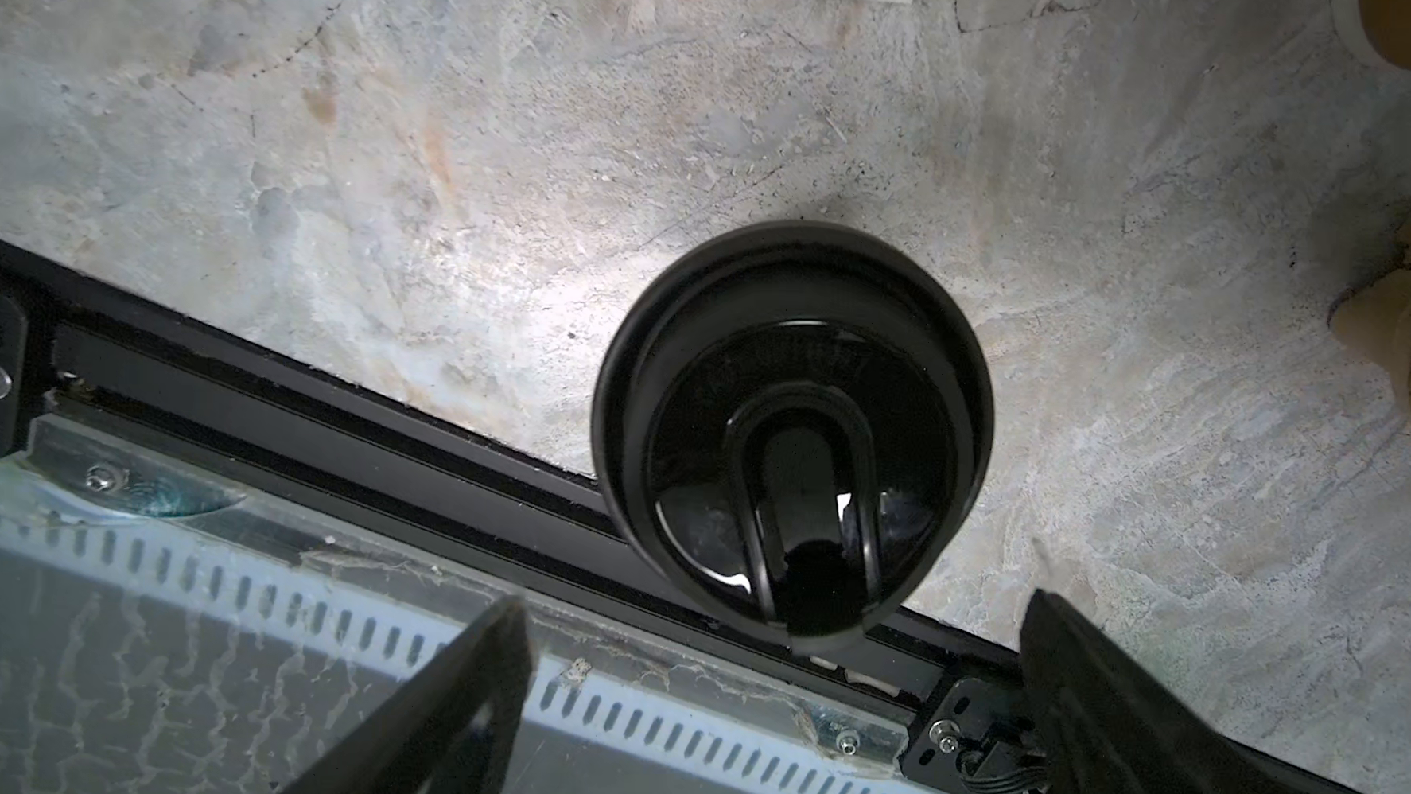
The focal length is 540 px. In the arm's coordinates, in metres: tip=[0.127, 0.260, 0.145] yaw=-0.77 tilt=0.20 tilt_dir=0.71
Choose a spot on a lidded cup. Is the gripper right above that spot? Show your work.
Lidded cup: pixel (792, 429)
Going straight down, the gripper lands at: (768, 566)
Offset right in the image ~ 0.004 m
Offset up in the image ~ 0.028 m
Image right, in the arm's axes = (cos(yaw), sin(yaw)) = (cos(-0.77), sin(-0.77)) = (0.718, -0.696)
Image up, in the arm's axes = (-sin(yaw), cos(yaw)) = (0.696, 0.718)
Move = offset right * image right + offset up * image up = 0.004 * (0.718, -0.696) + 0.028 * (0.696, 0.718) = (0.022, 0.017) m
Goal = tip + move = (0.127, 0.260) + (0.022, 0.017) = (0.149, 0.277) m
Distance to move = sqrt(0.022**2 + 0.017**2) = 0.028 m
Lined up (within 0.02 m)? 0.028 >= 0.02, so no
